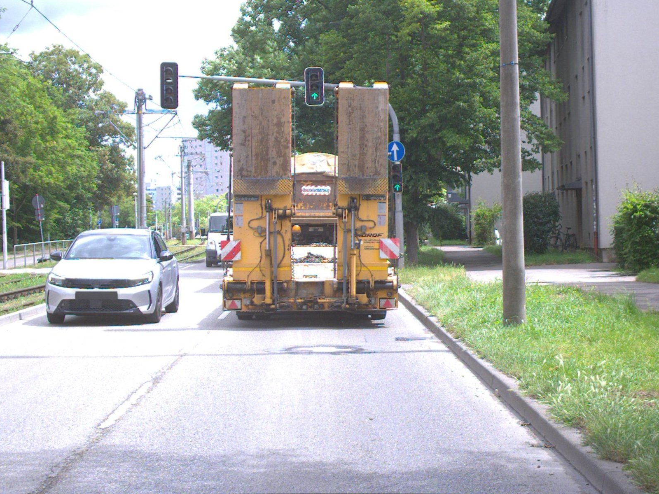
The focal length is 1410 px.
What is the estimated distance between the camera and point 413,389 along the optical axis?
12.9 meters

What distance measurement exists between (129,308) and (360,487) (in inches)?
534

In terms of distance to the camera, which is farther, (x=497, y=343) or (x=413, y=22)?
(x=413, y=22)

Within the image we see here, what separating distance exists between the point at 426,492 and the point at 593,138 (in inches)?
1588

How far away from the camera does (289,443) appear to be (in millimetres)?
9762

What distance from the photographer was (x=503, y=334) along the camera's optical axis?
52.3ft

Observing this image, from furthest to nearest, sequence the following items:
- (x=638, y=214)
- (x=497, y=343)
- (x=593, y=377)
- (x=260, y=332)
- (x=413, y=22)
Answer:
(x=413, y=22) → (x=638, y=214) → (x=260, y=332) → (x=497, y=343) → (x=593, y=377)

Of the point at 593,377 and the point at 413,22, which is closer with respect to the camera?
the point at 593,377

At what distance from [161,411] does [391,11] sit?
29.8 m

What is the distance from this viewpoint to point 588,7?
49606mm

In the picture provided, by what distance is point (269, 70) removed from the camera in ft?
157

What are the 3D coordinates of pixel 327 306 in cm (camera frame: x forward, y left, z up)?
(1986, 3, -84)

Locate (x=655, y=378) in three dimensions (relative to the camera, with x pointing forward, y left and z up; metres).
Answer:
(11.66, -2.70, -1.08)

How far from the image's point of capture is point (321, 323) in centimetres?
2136

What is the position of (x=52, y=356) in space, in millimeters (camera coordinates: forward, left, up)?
(16225, 3178, -1245)

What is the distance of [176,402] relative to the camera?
1207cm

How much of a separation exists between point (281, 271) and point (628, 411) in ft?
35.1

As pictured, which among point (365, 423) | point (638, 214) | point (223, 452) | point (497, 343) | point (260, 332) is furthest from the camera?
point (638, 214)

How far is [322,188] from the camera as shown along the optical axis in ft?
101

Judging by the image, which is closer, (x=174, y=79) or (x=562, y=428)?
(x=562, y=428)

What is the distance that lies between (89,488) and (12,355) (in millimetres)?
8578

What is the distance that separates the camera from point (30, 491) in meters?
7.98

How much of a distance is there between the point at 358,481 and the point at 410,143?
31996 millimetres
